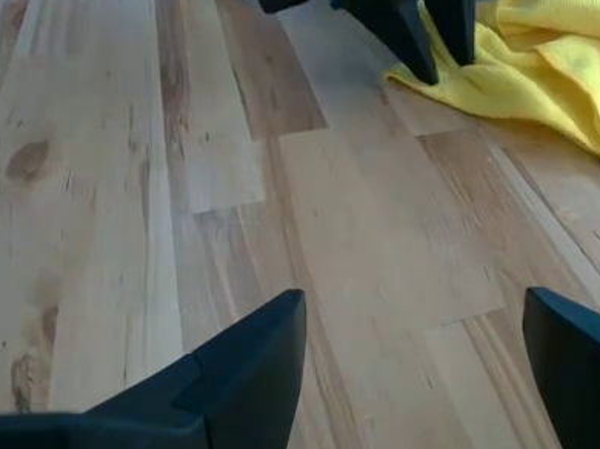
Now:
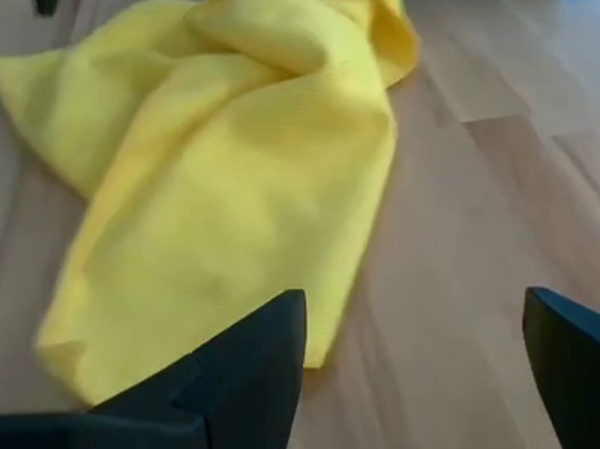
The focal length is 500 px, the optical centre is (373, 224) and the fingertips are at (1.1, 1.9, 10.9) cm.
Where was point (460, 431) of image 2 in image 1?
[413, 443]
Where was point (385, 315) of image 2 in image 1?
[335, 326]
